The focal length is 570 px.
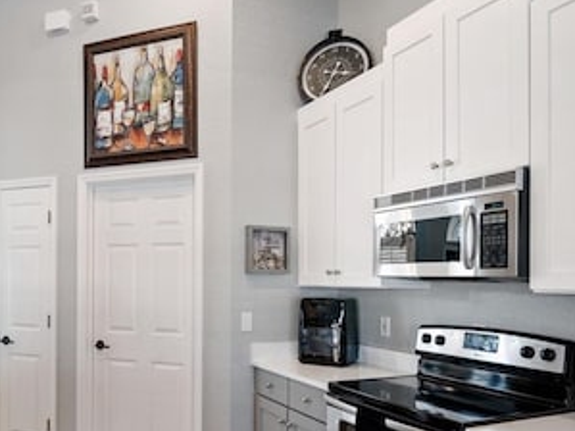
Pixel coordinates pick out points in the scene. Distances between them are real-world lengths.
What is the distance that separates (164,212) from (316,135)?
3.58ft

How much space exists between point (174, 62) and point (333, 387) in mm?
2279

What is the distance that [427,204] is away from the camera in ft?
8.51

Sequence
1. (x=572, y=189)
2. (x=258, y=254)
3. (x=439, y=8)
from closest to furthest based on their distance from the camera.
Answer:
(x=572, y=189), (x=439, y=8), (x=258, y=254)

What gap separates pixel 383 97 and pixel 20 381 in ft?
10.3

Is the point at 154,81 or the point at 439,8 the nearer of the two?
the point at 439,8

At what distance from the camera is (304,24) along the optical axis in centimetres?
385

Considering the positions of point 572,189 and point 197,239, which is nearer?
point 572,189

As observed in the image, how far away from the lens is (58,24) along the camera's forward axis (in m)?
3.93

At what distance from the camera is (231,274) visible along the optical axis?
344cm

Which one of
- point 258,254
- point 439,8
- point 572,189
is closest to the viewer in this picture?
point 572,189

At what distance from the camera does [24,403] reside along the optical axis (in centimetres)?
382

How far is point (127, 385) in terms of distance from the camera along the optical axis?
3640 millimetres

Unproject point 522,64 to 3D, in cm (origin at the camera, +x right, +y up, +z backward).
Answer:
(83, 54, -226)

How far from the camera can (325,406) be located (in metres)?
2.71

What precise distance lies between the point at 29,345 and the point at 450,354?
285 cm

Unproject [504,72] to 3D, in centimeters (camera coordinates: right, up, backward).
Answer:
(79, 53, -233)

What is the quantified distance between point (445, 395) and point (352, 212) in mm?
1059

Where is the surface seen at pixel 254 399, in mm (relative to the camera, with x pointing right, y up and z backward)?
(-211, -1128, -3397)

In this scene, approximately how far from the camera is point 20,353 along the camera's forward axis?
12.7 feet

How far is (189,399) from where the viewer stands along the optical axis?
3.46 metres

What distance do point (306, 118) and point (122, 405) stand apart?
2.24m

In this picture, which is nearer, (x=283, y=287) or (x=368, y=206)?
(x=368, y=206)
